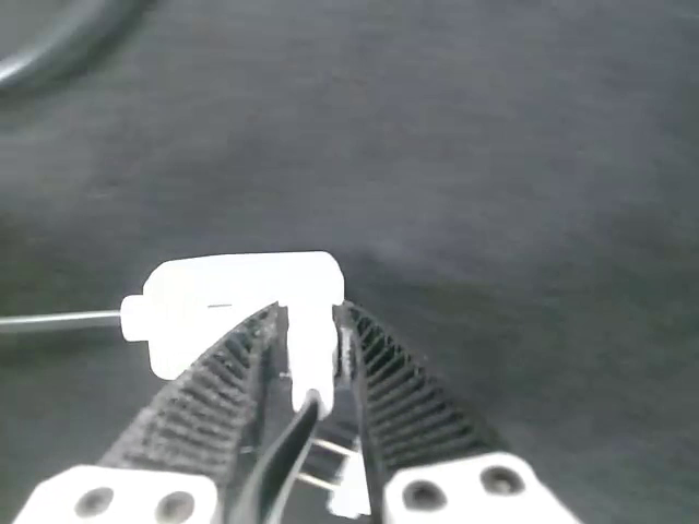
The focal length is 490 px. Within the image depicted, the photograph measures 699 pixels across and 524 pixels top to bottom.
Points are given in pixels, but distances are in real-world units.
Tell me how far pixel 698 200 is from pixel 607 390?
0.178 feet

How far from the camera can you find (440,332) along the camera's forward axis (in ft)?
0.436

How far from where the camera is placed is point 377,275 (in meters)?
0.129

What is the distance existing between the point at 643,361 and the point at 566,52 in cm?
8.2

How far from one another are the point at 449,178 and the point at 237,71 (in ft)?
0.185

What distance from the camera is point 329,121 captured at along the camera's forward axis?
11.8 centimetres

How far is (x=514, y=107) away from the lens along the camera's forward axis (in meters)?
0.115

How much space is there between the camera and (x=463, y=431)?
0.289 feet

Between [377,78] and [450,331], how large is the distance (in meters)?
0.067

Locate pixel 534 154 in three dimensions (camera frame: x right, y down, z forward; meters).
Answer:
(0.045, -0.024, 0.118)

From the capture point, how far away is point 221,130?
0.393 feet

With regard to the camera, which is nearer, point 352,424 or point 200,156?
point 200,156

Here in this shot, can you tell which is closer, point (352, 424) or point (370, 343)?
point (370, 343)

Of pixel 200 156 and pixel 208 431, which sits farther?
pixel 200 156

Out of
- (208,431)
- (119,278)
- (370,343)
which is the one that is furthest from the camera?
(119,278)

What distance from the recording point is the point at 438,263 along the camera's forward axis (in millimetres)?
127

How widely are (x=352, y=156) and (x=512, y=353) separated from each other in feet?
0.222

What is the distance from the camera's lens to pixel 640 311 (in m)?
0.129

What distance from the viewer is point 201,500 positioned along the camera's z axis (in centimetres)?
7.2

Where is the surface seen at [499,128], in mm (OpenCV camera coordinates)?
(37, -30, 117)

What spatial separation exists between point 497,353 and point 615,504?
0.063m

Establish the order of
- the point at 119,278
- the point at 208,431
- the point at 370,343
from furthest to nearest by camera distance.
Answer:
the point at 119,278 > the point at 370,343 > the point at 208,431

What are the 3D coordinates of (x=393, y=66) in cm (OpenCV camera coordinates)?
(1.2, -4.3, 11.4)
